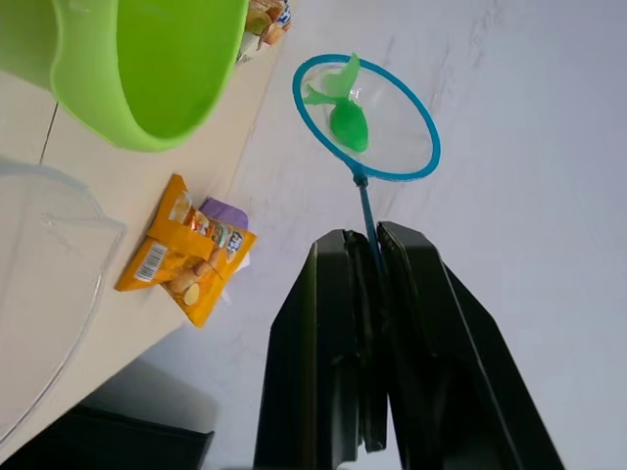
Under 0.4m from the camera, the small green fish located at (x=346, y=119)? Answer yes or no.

yes

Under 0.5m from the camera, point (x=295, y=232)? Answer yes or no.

no

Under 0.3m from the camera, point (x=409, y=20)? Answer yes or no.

no

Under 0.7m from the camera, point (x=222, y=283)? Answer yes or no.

yes

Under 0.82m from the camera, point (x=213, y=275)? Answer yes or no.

yes

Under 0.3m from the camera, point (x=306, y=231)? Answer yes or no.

no

